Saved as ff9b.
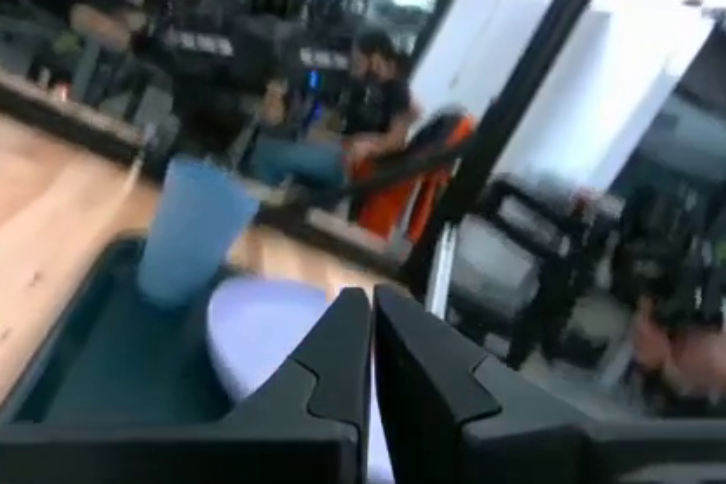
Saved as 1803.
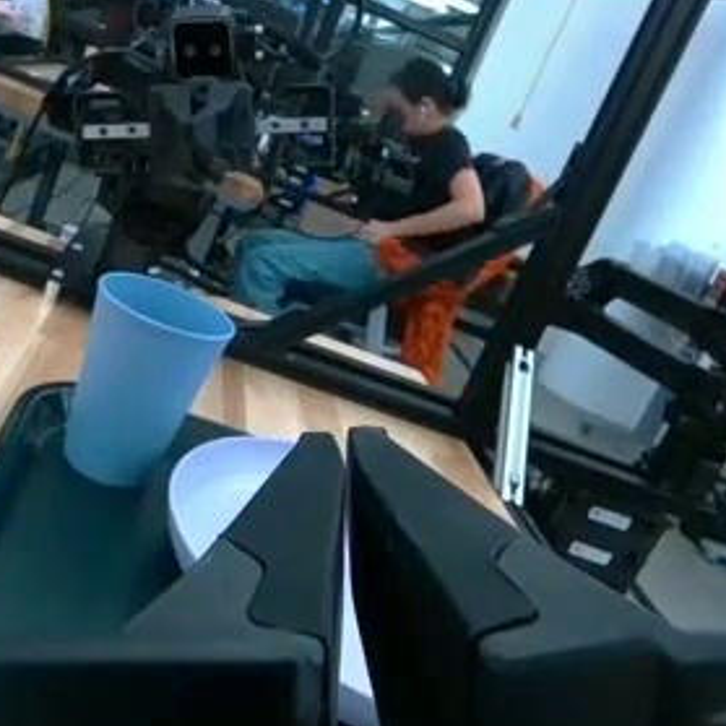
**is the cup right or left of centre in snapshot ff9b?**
left

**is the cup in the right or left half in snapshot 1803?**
left

